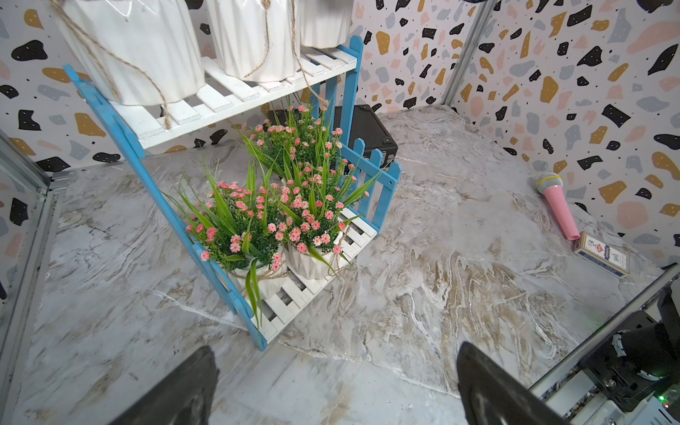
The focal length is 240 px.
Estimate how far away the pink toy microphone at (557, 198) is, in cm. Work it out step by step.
Real size ≈ 16.3 cm
Edges: (543, 174), (579, 234)
Size in the image = √((579 - 543)² + (234 - 174)²) = 70 px
Depth = focal length × real size / size in the image = 240 × 16.3 / 70 = 55.9 cm
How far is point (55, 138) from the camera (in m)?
0.49
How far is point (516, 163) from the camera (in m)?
0.71
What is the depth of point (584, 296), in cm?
46.1
